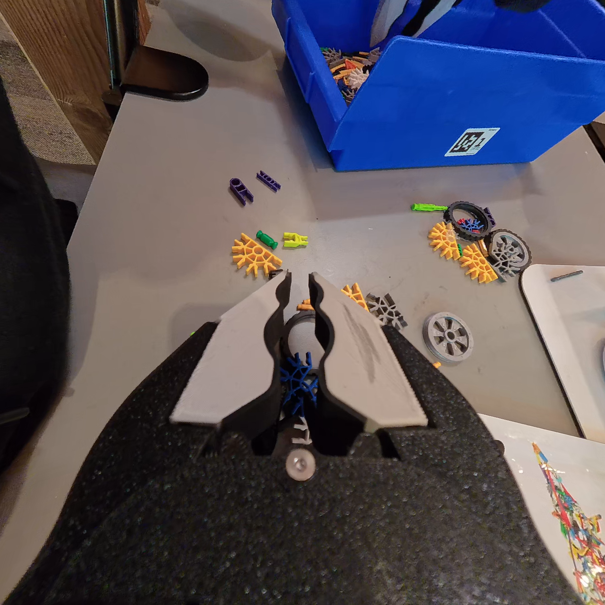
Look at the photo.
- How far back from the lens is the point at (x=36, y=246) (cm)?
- It's roughly 13.2 cm from the lens.
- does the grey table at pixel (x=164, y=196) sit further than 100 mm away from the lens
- yes
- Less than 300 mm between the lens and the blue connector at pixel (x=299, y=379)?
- yes
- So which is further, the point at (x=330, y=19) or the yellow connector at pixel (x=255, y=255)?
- The point at (x=330, y=19) is further.
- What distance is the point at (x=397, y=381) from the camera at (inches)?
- 2.9 in.
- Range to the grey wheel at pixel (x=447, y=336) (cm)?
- The grey wheel at pixel (x=447, y=336) sits about 19.8 cm away.
